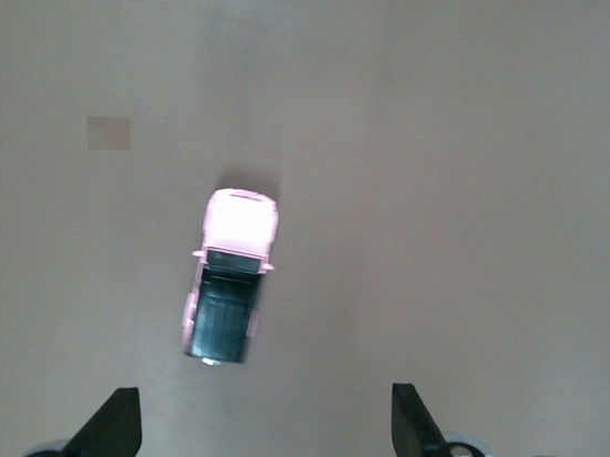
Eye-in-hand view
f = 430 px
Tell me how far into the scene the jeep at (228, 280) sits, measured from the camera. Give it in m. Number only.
0.30
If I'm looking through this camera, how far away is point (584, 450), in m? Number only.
0.44
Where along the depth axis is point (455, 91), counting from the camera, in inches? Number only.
13
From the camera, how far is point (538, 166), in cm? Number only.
36
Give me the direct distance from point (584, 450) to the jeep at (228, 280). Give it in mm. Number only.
415
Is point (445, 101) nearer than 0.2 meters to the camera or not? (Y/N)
N
